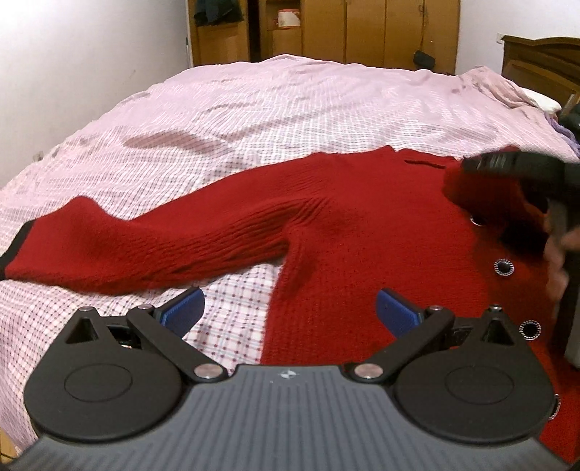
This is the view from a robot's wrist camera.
(1) What's the depth to pixel (190,36)?
Solution: 103.7 inches
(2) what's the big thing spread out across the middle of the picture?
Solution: a red jacket or similar garment
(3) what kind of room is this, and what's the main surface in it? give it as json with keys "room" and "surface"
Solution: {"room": "bedroom", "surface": "bed"}
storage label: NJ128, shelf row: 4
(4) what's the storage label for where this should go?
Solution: the storage label is NJ128.
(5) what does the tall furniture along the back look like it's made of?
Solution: it looks like it's made of wood.
(6) Which object has the greater depth, the pink checked bedspread at (275,108) or pixel (332,122)?
Solution: the pink checked bedspread at (275,108)
